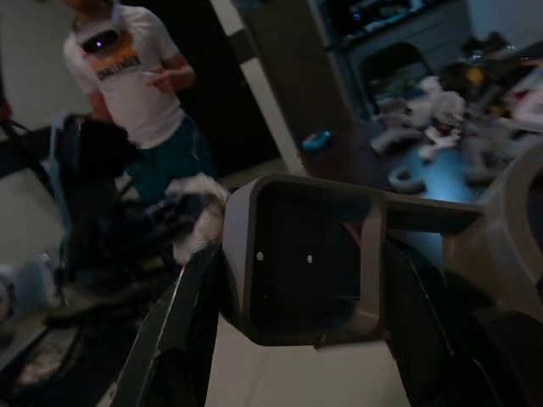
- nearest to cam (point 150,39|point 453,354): point 453,354
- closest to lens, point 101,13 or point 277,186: point 277,186
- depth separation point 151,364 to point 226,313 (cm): 2.8
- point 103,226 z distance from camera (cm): 22.4
